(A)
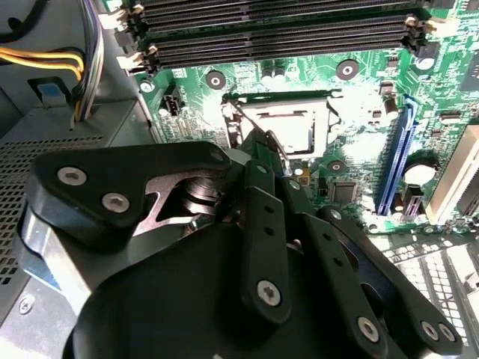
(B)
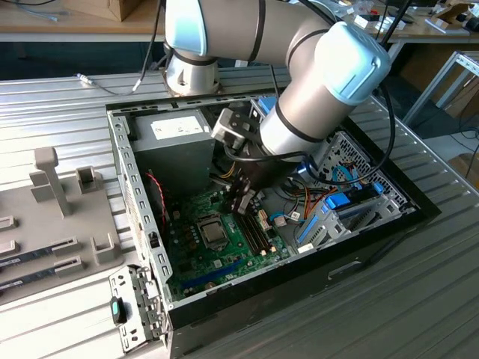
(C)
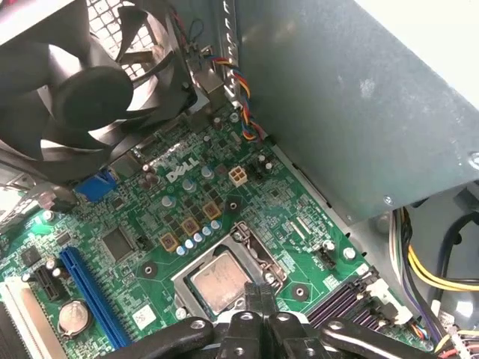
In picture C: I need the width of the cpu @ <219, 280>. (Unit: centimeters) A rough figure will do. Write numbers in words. three centimetres
